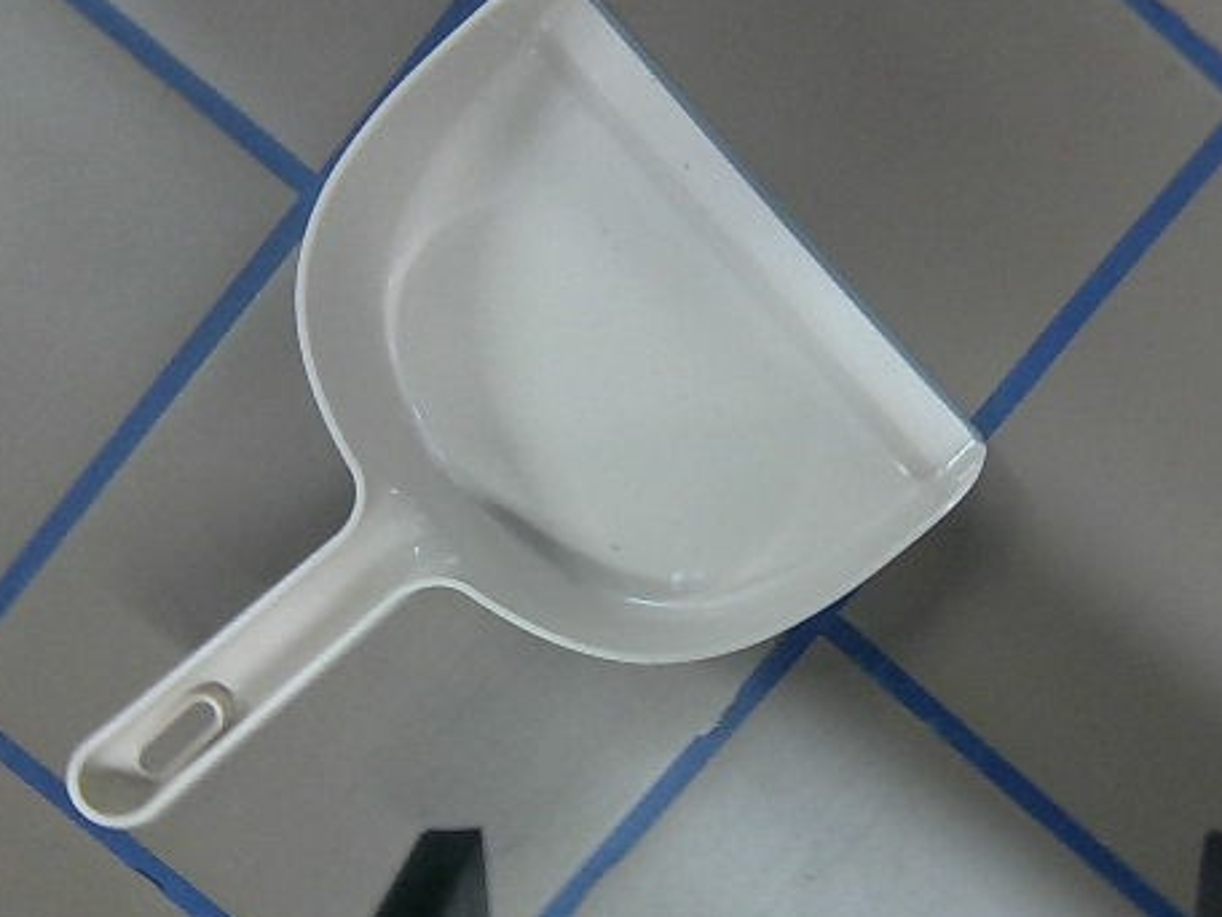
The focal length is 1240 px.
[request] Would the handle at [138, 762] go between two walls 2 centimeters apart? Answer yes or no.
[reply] No
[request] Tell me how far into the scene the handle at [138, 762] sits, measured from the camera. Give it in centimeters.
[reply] It's about 46.7 centimeters away.
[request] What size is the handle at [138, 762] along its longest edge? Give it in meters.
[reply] I'd say 0.166 meters.
